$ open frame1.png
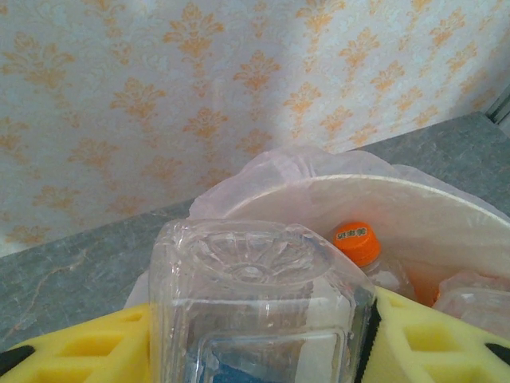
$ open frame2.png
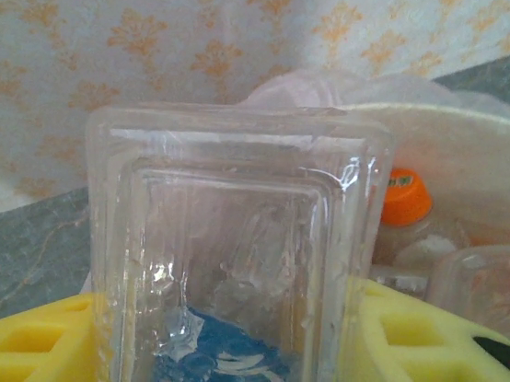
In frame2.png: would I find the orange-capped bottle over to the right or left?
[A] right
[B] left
[A]
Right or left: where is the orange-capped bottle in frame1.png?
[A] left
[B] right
[B]
